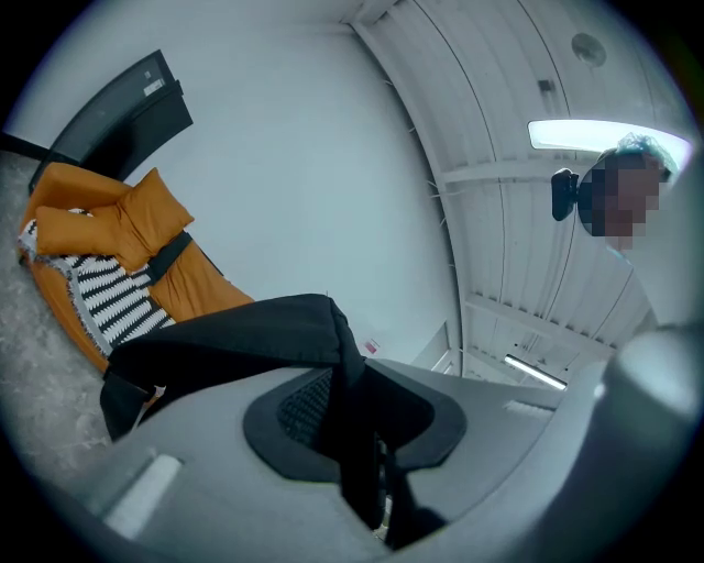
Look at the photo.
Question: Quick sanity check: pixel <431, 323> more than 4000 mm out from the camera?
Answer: no

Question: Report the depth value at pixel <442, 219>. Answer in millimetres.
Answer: approx. 1915 mm

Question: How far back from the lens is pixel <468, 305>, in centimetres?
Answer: approx. 243.3 cm

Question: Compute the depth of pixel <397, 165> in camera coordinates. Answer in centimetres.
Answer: approx. 138.9 cm

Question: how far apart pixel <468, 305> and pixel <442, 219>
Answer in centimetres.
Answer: approx. 152.2 cm

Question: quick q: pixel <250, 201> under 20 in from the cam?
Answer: no

